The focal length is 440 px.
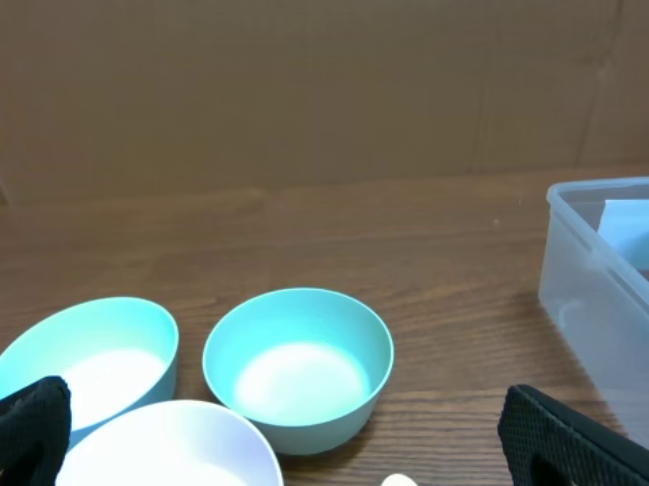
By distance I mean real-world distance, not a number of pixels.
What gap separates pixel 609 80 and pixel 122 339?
62.7 centimetres

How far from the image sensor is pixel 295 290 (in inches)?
12.78

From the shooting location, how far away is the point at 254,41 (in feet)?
1.685

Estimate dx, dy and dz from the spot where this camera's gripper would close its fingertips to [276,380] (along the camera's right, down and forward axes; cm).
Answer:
(-2.6, 6.4, 21.6)

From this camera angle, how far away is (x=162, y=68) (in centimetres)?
52.1

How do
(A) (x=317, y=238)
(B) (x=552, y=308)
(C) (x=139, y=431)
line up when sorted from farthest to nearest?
(A) (x=317, y=238)
(B) (x=552, y=308)
(C) (x=139, y=431)

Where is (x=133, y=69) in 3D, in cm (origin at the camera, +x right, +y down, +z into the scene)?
(-23.4, -21.3, 51.9)

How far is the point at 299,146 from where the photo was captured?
1.918 ft

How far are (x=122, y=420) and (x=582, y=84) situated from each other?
622 millimetres

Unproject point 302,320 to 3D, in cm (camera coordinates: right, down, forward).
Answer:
(-1.7, 5.9, 33.1)

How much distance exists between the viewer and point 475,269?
42.7 centimetres

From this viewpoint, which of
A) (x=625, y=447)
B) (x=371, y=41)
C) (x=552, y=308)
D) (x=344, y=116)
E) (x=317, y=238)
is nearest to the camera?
(x=625, y=447)

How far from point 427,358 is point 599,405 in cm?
10.8

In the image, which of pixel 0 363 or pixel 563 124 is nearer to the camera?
pixel 0 363

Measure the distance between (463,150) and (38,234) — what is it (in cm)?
56.0

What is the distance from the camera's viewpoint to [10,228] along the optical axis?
1.765 feet

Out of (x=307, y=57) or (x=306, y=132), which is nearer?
(x=307, y=57)

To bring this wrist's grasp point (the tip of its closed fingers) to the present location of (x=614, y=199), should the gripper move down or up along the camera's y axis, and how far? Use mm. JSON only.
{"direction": "up", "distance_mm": 67}

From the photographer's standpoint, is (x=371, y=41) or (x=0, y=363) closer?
(x=0, y=363)

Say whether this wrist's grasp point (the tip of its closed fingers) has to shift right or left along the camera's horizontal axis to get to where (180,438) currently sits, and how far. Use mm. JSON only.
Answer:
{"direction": "left", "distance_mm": 72}

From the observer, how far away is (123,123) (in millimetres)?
552

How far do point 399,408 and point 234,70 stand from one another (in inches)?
16.87

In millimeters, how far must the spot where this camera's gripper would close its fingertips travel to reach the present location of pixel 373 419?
210

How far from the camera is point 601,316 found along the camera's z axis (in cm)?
28.4

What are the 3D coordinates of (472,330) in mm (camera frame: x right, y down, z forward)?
(116, 69, 355)

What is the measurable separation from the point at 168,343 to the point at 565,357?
0.935 feet

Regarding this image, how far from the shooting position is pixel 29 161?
0.570 m
